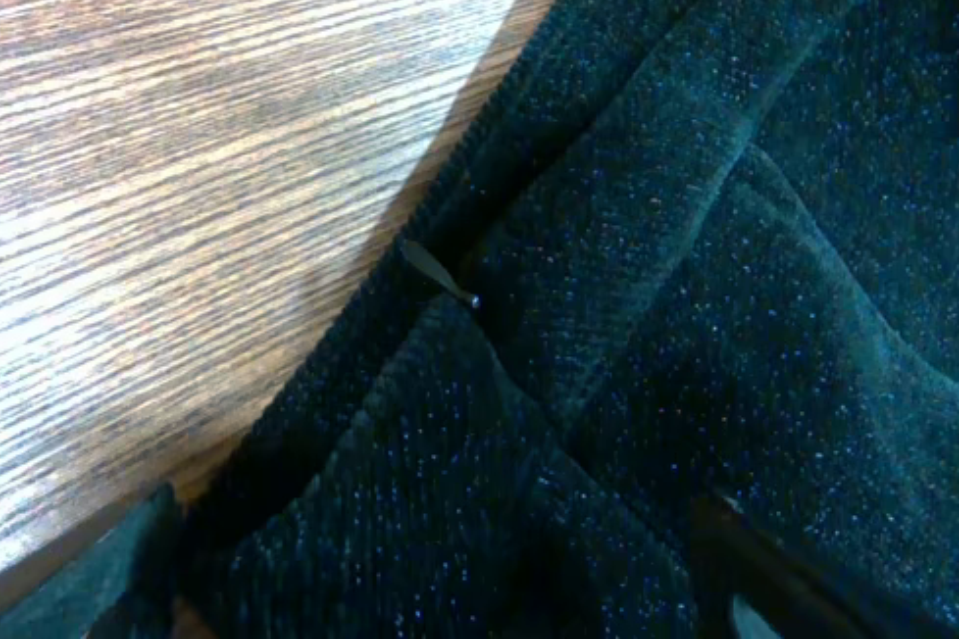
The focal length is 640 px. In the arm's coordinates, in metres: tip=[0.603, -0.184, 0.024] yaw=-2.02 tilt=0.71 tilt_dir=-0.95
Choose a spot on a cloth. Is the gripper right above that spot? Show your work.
Cloth: pixel (742, 214)
Going straight down, the gripper lands at: (398, 495)
Error right in the picture ≈ 0.089 m
Error up in the picture ≈ 0.061 m
Picture right, in the arm's axes = (cos(yaw), sin(yaw)) = (cos(-2.02), sin(-2.02)) = (-0.434, -0.901)
Picture up, in the arm's axes = (-sin(yaw), cos(yaw)) = (0.901, -0.434)
Move = error right × picture right + error up × picture up = 0.089 × (-0.434, -0.901) + 0.061 × (0.901, -0.434) = (0.016, -0.107) m
New position = tip + move = (0.603, -0.184) + (0.016, -0.107) = (0.619, -0.291) m
Distance to move = √(0.016² + (-0.107)²) = 0.108 m
Lined up (within 0.02 m)? 0.108 ≥ 0.02, so no
